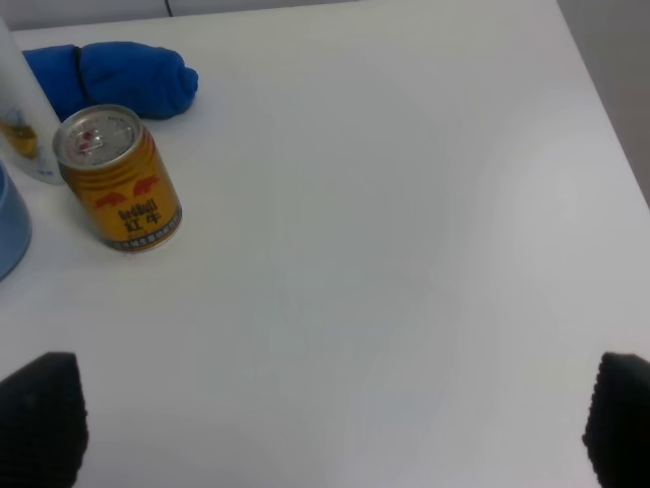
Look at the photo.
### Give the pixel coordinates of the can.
(119,178)

